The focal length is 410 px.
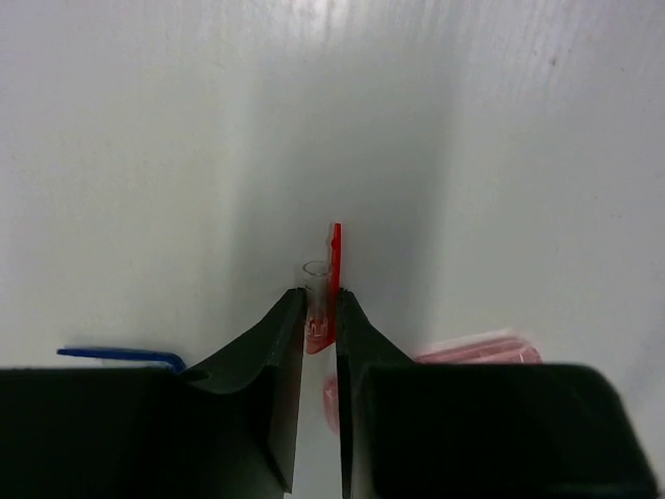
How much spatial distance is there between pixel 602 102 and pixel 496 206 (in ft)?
0.14

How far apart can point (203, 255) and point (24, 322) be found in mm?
78

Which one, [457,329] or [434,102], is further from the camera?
[457,329]

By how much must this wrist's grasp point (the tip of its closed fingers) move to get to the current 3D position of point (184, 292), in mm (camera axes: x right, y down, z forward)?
(-49, -3, 0)

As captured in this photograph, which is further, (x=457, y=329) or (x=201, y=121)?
(x=457, y=329)

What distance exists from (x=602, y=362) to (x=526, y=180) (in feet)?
0.28

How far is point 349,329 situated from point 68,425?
0.08 metres

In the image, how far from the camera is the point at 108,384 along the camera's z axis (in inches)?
1.29

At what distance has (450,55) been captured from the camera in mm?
118

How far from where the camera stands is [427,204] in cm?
13.6

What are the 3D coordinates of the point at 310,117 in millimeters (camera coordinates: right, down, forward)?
(-8, -41, 125)

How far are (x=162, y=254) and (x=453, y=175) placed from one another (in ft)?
0.34

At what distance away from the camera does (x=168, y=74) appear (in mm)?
120

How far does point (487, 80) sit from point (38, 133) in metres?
0.14

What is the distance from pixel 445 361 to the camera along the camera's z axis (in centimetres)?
15.5

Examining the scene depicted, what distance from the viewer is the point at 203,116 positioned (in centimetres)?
12.5

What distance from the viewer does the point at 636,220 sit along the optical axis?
137mm

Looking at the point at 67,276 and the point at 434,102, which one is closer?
the point at 434,102

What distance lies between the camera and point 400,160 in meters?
0.13

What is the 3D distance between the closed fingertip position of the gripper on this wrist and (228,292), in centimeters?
3.3

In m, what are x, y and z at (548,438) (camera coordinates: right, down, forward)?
(0.016, 0.014, 0.030)

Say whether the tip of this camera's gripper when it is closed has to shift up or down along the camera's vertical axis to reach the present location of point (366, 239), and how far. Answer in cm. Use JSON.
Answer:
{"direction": "up", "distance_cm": 2.2}

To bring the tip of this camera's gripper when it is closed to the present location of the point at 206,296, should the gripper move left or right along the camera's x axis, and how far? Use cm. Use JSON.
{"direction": "left", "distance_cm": 4.1}

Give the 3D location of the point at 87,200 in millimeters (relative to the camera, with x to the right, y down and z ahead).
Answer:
(-84, -17, 136)

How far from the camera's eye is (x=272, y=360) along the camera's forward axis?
84 millimetres
